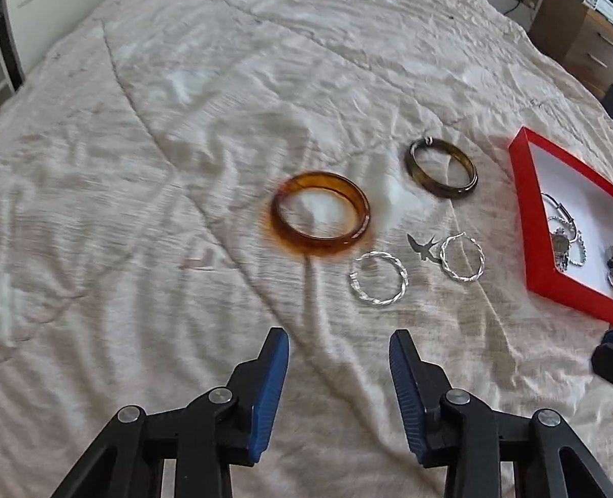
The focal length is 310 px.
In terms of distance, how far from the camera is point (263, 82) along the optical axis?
1.078 ft

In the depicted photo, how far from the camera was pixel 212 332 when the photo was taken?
0.609 ft

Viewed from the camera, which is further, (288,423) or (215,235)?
(215,235)

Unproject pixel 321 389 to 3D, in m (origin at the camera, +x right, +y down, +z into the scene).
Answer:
(0.008, 0.084, 0.176)

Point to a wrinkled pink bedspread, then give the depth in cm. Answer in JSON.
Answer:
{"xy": [229, 89], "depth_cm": 32.0}

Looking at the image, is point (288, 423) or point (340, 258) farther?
point (340, 258)

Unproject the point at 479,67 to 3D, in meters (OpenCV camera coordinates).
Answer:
(0.318, -0.352, 0.457)

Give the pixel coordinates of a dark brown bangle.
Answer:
[441, 168]

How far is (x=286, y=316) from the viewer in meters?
0.193

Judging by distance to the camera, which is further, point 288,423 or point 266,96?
point 266,96

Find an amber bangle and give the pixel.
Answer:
(320, 215)

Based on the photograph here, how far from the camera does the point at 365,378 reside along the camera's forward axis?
17.5 cm

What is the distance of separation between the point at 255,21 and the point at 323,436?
0.610 m

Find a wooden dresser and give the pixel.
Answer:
[580,32]

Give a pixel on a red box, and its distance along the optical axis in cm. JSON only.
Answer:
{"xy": [535, 236], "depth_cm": 21.8}

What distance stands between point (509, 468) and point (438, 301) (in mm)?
135

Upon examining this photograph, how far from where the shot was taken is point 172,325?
0.184 metres

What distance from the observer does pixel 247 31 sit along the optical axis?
421 mm

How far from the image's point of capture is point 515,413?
0.158 meters

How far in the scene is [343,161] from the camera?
0.874 feet

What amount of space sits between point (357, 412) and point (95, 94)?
1.660 feet

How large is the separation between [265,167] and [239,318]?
0.431ft
